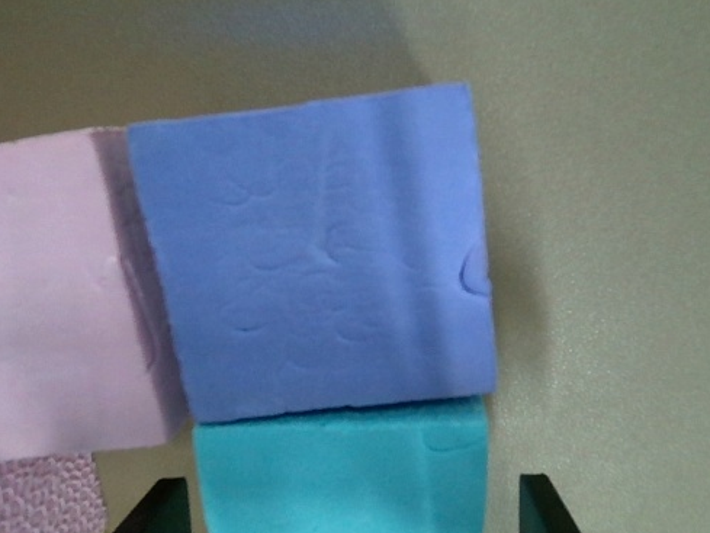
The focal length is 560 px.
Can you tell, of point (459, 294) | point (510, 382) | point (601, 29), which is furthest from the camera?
point (510, 382)

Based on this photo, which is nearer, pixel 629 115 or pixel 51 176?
pixel 51 176

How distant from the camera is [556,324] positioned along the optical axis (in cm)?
16.2

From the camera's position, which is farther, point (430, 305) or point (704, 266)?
point (704, 266)

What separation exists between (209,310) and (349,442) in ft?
0.117

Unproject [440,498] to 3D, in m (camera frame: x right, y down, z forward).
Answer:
(0.017, 0.045, 0.107)

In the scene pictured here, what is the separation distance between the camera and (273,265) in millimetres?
101

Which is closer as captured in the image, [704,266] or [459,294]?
[459,294]

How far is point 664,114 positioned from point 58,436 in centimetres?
16.2

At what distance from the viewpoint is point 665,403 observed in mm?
165

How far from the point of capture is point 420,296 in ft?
0.331

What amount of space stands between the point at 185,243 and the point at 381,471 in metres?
0.056

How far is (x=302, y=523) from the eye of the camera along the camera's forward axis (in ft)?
0.361

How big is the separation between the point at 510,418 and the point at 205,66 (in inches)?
5.31

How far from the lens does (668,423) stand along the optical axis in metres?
0.166

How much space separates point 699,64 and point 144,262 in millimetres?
144

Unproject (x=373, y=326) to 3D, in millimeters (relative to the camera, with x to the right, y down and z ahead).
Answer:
(4, 11, 102)

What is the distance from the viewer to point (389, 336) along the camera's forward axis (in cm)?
10.3

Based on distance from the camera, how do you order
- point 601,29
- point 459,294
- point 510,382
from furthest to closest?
point 510,382
point 601,29
point 459,294

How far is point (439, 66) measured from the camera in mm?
148

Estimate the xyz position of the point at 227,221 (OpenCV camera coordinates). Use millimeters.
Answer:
(-22, -8, 100)

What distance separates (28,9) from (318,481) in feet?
0.470

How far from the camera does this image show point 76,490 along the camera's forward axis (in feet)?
0.575
